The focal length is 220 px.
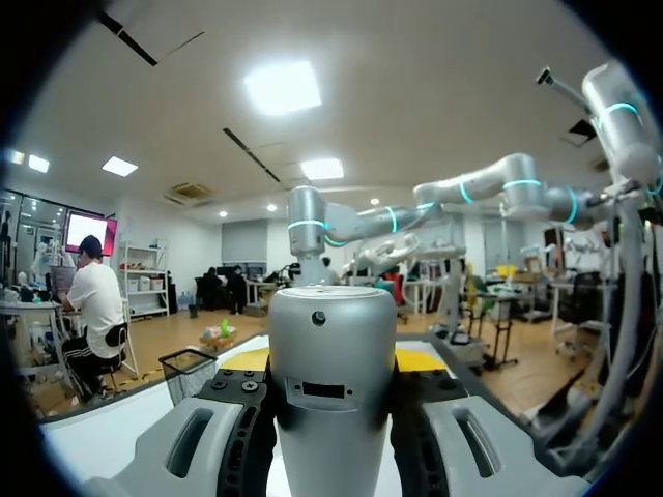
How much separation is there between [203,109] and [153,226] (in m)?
3.545

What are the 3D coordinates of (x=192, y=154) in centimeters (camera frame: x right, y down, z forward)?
(-203.3, -142.7, 234.8)

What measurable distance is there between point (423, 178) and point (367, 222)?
135.55 inches

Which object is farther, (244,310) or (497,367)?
(244,310)

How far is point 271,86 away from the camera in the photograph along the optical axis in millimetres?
1435

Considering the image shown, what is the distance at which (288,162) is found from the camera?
9.988 ft

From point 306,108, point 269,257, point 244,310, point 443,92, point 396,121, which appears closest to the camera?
point 443,92

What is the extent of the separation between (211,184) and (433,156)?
149.56 inches

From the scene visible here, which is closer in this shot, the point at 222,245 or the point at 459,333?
the point at 459,333

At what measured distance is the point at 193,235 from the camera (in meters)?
4.837

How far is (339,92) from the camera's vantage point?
5.464ft

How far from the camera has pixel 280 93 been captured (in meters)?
1.550

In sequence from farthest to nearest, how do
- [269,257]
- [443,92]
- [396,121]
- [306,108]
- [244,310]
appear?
[269,257], [244,310], [396,121], [306,108], [443,92]

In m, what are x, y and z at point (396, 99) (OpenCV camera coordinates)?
(0.589, -1.558, 1.723)

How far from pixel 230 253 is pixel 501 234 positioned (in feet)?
22.186

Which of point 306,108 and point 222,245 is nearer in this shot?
point 306,108

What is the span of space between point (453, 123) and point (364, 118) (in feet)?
3.456

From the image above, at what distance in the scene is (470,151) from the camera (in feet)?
8.016

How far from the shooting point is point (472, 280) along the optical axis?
2.177 m

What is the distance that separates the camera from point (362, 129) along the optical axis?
2.296 m

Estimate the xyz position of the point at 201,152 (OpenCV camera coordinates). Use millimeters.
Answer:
(-1866, -1428, 2357)

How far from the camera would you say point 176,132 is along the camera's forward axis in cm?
176.5

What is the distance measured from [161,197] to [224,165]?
2.179 metres
